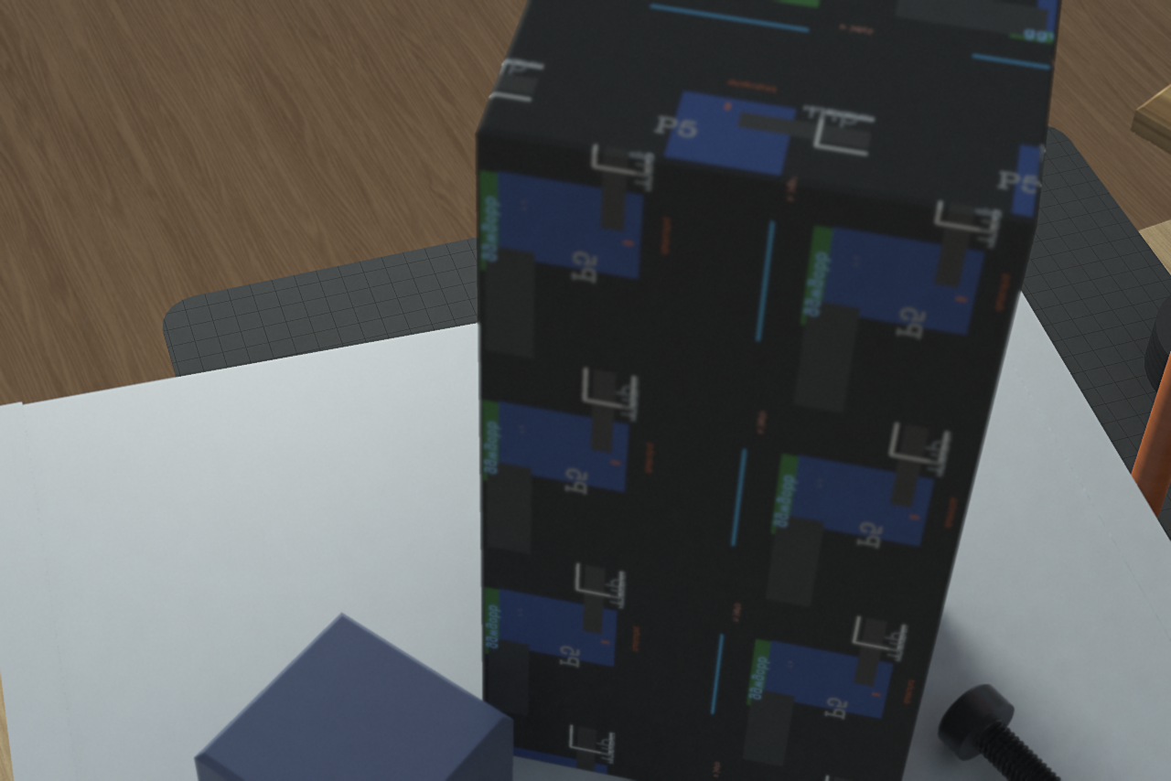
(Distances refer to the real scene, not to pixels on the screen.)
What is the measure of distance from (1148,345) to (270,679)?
433 mm

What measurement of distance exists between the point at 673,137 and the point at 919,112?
0.04 metres

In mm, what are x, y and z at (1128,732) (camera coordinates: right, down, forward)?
(112, 70, 446)

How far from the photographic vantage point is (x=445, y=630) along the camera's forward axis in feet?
1.51

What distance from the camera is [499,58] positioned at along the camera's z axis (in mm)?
2307

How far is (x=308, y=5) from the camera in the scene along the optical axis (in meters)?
2.36

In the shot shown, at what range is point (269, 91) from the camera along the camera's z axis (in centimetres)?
225.8

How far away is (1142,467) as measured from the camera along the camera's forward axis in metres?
0.57

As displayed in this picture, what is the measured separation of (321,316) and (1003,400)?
13.44 inches

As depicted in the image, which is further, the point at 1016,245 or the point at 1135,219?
the point at 1135,219

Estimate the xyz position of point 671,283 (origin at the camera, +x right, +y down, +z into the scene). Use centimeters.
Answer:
(1.3, -1.6, 33.3)

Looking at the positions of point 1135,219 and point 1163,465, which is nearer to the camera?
point 1163,465

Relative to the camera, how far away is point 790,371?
34.2 cm

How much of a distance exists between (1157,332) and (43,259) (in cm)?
149.8

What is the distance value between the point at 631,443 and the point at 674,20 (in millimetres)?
71

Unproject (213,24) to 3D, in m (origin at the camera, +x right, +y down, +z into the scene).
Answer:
(-0.399, -0.394, 2.333)

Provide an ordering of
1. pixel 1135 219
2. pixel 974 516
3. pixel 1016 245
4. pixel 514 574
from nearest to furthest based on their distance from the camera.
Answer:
1. pixel 1016 245
2. pixel 514 574
3. pixel 974 516
4. pixel 1135 219

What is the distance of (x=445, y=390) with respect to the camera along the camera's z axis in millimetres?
507

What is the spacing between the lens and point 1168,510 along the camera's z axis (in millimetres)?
737

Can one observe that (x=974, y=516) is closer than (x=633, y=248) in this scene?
No

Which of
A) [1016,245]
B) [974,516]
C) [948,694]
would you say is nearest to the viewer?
[1016,245]

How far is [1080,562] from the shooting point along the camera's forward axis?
0.48 m
